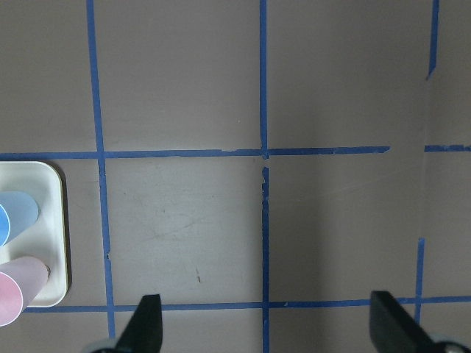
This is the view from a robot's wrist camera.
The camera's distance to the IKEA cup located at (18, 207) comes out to 456 mm.
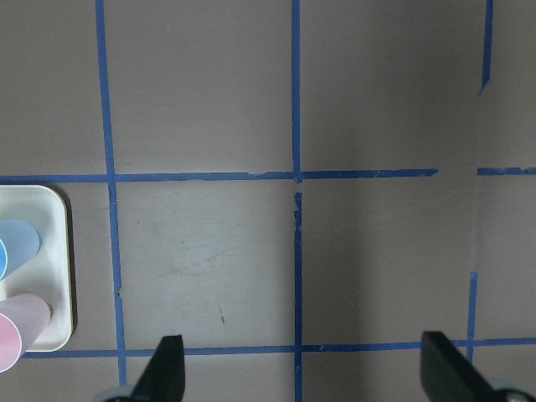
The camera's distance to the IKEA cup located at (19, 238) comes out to 461 mm.
